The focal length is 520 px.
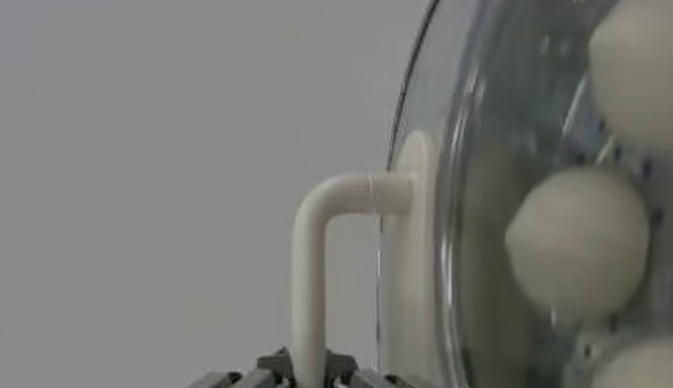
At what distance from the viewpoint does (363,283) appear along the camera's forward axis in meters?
0.511

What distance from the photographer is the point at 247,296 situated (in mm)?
470

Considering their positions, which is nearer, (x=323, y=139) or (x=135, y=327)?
(x=135, y=327)

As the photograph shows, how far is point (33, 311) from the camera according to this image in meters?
0.430

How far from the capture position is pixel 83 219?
450mm

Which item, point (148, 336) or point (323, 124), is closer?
point (148, 336)

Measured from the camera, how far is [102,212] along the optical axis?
0.455 m

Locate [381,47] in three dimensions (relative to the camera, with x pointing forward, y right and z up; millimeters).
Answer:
(518, 42, 139)

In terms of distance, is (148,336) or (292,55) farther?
(292,55)

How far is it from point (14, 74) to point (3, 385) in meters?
0.276

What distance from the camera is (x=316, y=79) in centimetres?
50.0

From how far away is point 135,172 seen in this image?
1.528 ft

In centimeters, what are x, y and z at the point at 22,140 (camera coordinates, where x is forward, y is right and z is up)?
(44.0, -28.0, 4.8)

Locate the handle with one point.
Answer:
(314, 272)

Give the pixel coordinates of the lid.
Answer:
(447, 146)

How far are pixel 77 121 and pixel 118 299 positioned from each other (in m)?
0.165

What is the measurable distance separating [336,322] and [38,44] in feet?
1.234

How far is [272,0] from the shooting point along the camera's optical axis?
1.634 feet

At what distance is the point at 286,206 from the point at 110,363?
215mm
